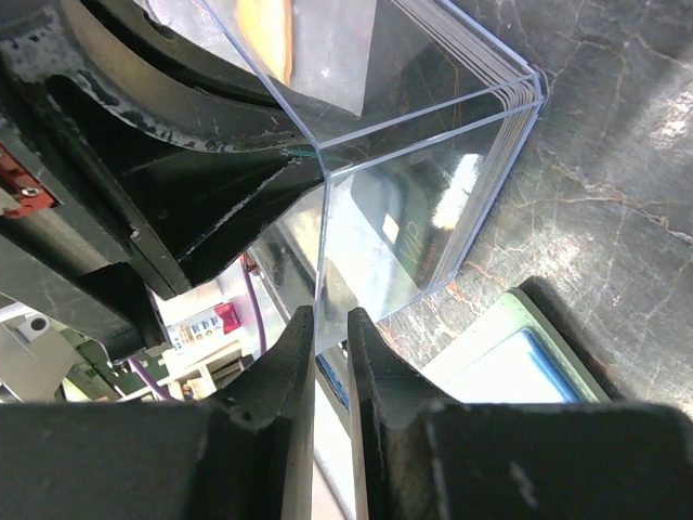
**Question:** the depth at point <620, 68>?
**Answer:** 0.097 meters

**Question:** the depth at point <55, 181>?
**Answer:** 0.071 meters

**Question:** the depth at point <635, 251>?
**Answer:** 0.110 meters

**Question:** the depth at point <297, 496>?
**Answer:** 0.078 meters

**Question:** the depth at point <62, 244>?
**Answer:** 0.086 meters

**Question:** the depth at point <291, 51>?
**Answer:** 0.226 meters

